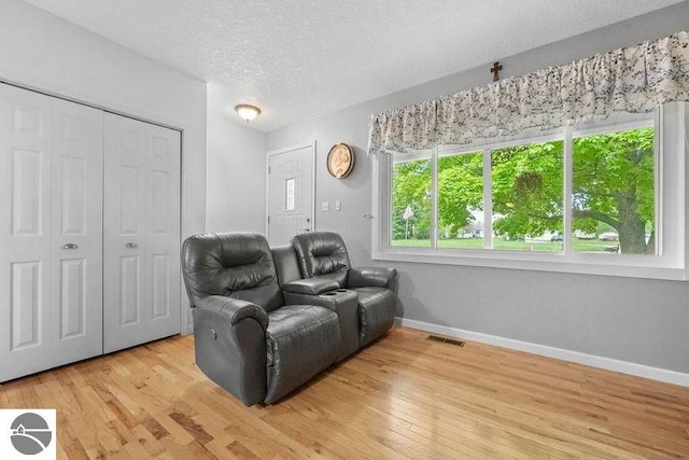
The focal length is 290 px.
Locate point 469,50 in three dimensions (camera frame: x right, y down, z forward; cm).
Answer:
(106, -152, 246)

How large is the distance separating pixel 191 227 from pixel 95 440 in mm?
1840

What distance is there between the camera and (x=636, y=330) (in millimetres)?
2078

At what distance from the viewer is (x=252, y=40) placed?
234 centimetres

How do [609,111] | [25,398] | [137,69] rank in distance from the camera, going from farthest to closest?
[137,69] > [609,111] > [25,398]

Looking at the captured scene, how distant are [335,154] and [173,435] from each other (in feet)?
9.95

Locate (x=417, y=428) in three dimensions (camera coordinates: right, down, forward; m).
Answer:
(0.37, 1.02, 1.50)

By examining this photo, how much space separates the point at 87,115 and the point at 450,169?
318 cm

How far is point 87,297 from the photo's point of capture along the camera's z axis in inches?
88.4

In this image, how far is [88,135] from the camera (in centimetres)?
225

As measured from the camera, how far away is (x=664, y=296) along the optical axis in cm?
200

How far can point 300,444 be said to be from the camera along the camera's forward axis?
1.38 metres

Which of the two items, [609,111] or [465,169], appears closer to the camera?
[609,111]

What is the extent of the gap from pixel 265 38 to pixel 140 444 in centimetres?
272

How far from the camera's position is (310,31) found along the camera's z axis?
2.24 metres

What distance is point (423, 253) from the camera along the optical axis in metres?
3.10

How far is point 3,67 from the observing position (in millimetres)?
1872

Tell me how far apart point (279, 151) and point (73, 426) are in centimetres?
359

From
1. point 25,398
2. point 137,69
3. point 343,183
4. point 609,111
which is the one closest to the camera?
point 25,398

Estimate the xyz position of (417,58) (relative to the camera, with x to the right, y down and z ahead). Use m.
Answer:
(0.65, -1.53, 2.60)

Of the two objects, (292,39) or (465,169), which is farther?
(465,169)

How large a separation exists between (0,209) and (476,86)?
3.72m

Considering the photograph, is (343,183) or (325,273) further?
(343,183)
